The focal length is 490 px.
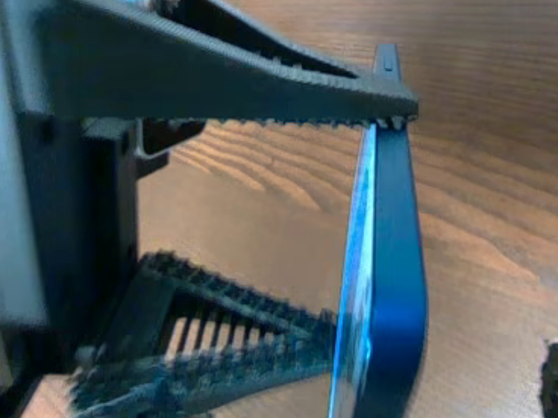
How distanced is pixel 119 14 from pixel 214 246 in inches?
13.58

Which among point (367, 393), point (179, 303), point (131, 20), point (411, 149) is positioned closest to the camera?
point (367, 393)

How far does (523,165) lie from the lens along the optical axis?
265 mm

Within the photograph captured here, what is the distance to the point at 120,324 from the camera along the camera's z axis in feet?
0.513

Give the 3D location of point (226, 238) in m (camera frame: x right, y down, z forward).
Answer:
(-0.041, 0.025, 0.414)

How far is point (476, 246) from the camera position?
270mm

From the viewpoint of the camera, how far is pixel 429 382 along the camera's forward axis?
0.266 m

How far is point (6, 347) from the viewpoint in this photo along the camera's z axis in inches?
4.81

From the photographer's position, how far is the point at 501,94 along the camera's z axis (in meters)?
0.286

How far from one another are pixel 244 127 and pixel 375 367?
1.292ft

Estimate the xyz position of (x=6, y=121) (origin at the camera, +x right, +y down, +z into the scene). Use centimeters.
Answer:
(-4.4, -1.4, 8.7)

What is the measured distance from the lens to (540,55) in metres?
0.276

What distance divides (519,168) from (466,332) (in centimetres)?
9.8

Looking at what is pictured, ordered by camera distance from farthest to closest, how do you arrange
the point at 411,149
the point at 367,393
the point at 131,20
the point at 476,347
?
the point at 411,149 → the point at 476,347 → the point at 131,20 → the point at 367,393

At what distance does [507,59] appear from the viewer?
0.952ft

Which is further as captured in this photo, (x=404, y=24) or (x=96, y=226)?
(x=404, y=24)

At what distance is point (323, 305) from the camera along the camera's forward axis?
0.330 m

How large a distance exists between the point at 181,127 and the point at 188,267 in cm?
6.4

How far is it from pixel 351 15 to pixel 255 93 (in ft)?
1.088

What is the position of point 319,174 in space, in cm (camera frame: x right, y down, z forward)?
(3.1, -2.5, 36.7)

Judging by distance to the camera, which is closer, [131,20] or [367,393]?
[367,393]

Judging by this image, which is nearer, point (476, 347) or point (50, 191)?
point (50, 191)
